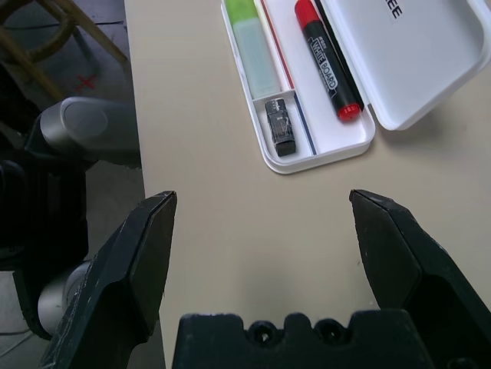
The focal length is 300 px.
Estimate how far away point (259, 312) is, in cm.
20.5
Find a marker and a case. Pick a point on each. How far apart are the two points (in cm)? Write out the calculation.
Marker: pixel (336, 84), depth ≈ 23.7 cm
Case: pixel (410, 59), depth ≈ 19.6 cm
Gap in the image plane ≈ 3.6 cm
Depth gap = 23.7 - 19.6 = 4.1 cm
Distance = sqrt(gap in the image plane^2 + depth gap^2) = sqrt(3.6^2 + 4.1^2) = 5.5 cm
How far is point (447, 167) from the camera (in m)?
0.222
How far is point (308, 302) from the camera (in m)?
0.204
